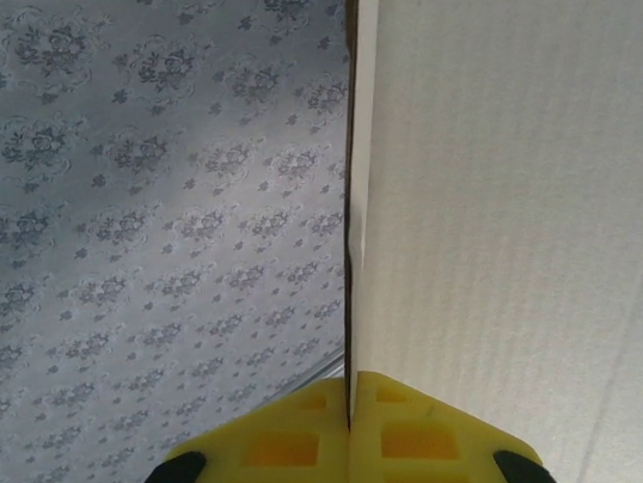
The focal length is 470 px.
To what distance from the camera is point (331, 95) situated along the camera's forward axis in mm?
512

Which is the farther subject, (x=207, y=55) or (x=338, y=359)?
(x=338, y=359)

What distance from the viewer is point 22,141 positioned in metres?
0.398

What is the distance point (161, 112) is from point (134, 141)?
0.124ft

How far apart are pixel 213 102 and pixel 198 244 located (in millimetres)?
176

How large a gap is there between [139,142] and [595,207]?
1.376 feet

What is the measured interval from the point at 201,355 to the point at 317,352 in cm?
22.5

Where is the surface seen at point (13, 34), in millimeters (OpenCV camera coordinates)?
(-229, -154, 350)

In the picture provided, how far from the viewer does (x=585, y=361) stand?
0.436 ft

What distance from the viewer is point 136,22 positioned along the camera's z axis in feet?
1.249

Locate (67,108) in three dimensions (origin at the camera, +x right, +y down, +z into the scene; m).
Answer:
(-0.214, -0.113, 0.398)

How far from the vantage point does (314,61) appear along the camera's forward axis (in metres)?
0.477

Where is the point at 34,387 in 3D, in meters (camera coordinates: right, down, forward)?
(-0.339, 0.173, 0.571)

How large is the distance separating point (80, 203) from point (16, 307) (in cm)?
13.8

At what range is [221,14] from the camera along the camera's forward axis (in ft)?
1.333

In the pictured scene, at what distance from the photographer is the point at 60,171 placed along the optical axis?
0.428 m

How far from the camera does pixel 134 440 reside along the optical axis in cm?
73.0

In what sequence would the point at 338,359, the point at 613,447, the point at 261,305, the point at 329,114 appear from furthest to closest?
the point at 338,359, the point at 261,305, the point at 329,114, the point at 613,447

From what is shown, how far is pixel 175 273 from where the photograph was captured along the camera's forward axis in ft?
1.858

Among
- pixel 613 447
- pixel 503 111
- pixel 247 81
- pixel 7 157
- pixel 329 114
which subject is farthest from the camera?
pixel 329 114

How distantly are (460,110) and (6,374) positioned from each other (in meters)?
0.611

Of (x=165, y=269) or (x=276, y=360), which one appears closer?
(x=165, y=269)

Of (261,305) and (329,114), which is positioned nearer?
(329,114)
